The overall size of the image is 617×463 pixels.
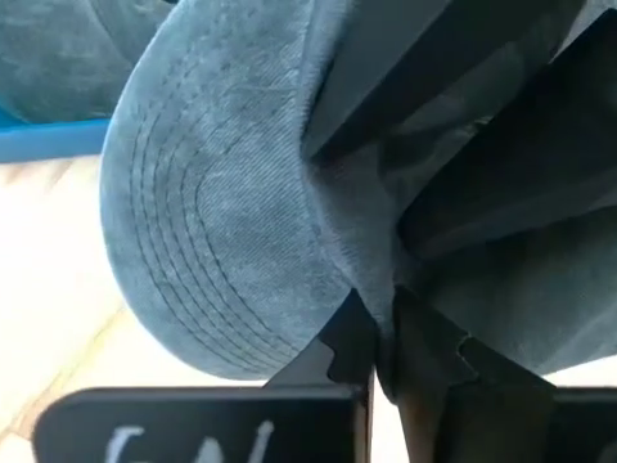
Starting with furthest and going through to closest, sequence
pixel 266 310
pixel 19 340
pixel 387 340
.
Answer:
pixel 19 340 → pixel 266 310 → pixel 387 340

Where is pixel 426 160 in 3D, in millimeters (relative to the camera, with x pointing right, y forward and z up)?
(27, 93, 16)

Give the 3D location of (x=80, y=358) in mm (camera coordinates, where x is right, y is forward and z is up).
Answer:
(-132, 252, -74)

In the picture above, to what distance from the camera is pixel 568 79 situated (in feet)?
0.26

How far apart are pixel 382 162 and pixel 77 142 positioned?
0.20 metres

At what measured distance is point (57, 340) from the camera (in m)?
0.25

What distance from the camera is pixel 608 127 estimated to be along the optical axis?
0.234ft

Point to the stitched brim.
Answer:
(206, 212)

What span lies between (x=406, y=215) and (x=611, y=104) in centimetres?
4.4

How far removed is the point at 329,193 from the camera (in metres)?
0.10

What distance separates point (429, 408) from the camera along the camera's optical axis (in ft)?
0.22

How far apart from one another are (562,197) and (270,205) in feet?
0.22

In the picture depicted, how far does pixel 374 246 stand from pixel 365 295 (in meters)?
0.01

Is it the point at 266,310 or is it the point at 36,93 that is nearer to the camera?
the point at 266,310

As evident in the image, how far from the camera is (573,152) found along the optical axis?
0.240 ft

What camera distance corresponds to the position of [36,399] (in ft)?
0.81

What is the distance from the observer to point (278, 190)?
10.7 cm

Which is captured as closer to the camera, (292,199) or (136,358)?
(292,199)
